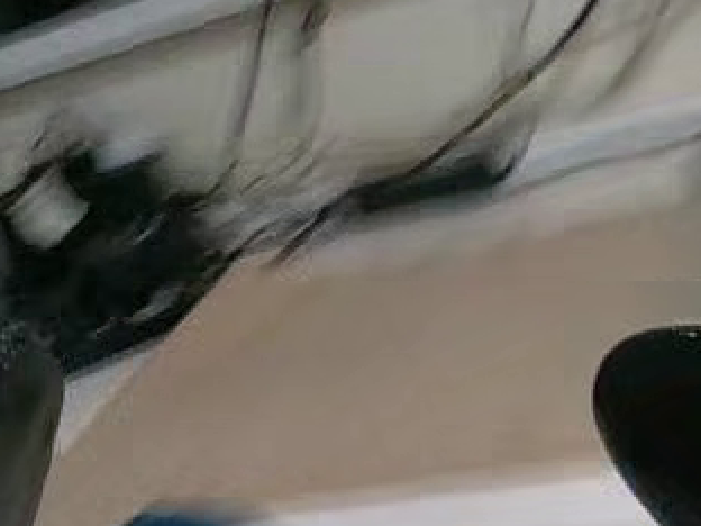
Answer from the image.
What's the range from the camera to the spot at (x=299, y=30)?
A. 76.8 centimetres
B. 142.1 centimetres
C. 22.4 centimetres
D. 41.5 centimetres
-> A.
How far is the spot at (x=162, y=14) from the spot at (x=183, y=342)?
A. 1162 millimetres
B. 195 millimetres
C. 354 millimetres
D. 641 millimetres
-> C.
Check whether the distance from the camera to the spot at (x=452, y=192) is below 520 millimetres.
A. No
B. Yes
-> A.
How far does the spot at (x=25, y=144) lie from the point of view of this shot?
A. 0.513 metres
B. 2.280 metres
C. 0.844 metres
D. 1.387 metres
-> C.
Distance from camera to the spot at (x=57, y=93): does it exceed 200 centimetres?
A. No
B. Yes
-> A.
